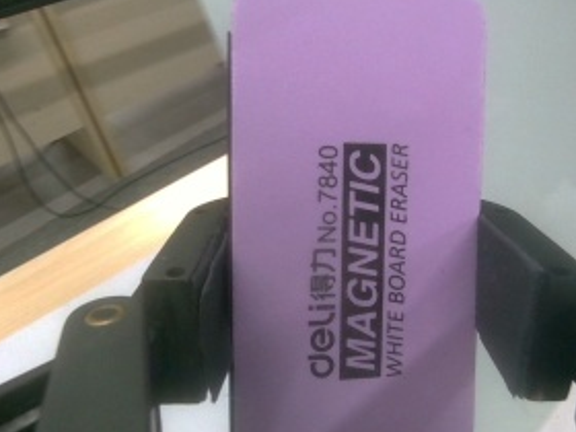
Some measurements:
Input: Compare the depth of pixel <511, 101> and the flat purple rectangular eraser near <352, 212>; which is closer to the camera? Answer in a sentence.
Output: That's the flat purple rectangular eraser near <352, 212>.
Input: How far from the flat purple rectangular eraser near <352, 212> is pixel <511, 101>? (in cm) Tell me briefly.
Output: Estimated: 15.6 cm.
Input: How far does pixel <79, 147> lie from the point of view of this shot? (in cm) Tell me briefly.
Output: 158.8 cm from the camera.
